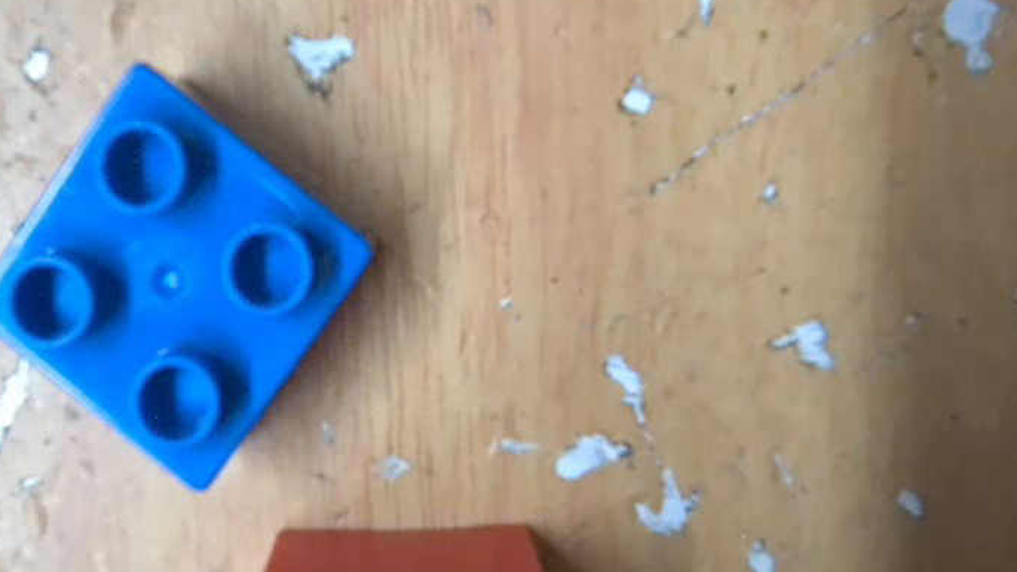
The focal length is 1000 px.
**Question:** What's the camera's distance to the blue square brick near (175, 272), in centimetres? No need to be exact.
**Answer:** 10 cm

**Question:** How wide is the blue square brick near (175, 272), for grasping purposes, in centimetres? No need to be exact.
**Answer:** 3 cm

